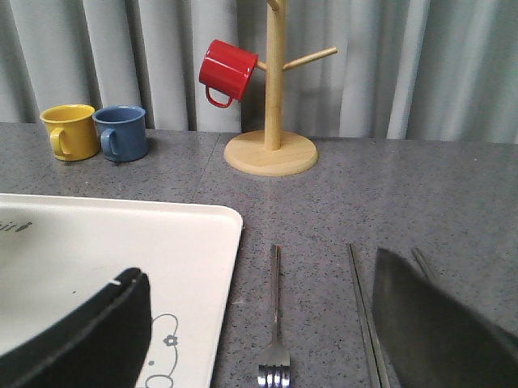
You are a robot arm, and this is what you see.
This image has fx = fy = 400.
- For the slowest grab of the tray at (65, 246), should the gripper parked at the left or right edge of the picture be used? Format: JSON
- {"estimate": "right"}
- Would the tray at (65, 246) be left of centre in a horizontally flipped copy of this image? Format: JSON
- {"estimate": "no"}
